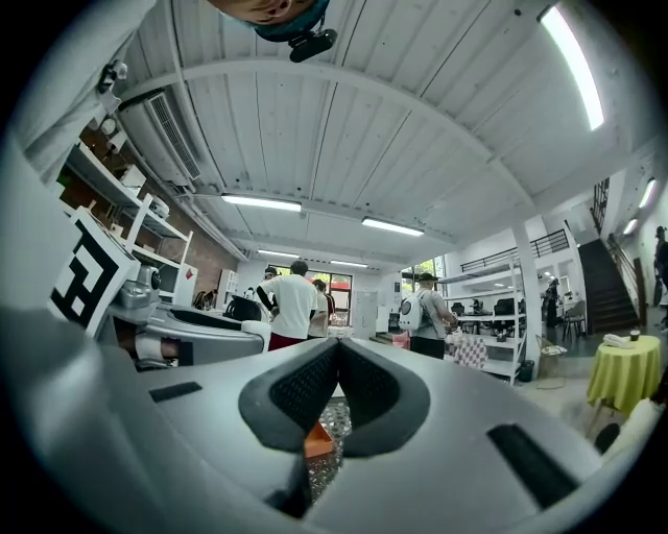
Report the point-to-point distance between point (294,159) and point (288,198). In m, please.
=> ~0.84 m
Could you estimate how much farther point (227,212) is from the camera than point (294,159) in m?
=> ~1.35 m
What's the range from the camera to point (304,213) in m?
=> ~3.07 m
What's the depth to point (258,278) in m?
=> ~5.32 m
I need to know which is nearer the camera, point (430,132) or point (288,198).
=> point (430,132)
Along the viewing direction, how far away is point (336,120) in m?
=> ~1.29 m
